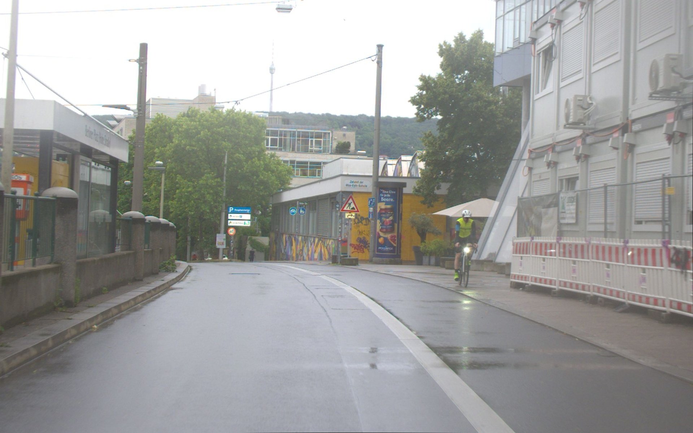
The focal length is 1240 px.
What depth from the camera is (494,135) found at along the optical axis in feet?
200

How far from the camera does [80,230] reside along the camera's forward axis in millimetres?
16883

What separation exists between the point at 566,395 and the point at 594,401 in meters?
0.24

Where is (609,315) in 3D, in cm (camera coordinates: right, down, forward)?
(380, 147, 1771)

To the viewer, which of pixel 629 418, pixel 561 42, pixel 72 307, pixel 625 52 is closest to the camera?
pixel 629 418

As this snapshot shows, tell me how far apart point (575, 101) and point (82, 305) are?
457 inches

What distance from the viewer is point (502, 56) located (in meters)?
61.9

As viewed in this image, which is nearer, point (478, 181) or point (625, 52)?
point (625, 52)

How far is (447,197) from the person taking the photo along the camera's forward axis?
67.0 m

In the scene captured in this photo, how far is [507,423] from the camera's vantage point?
28.3 feet

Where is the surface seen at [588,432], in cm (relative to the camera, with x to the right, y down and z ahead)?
(164, 147, 828)

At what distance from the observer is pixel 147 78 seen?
3054cm

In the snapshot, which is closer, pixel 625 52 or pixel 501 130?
pixel 625 52

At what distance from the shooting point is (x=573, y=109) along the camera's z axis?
2216 centimetres

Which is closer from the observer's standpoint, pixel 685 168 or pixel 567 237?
pixel 685 168

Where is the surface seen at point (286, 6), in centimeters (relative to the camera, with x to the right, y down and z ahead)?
(-205, -721, 4365)

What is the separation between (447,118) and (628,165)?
42286 mm

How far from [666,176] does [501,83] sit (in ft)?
149

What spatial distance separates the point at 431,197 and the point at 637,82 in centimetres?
4254

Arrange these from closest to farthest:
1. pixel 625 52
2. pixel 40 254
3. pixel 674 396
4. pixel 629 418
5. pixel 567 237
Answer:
1. pixel 629 418
2. pixel 674 396
3. pixel 40 254
4. pixel 625 52
5. pixel 567 237

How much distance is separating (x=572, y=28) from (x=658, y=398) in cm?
1600

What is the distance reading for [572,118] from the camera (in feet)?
80.8

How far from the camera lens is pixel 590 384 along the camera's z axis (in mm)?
10453
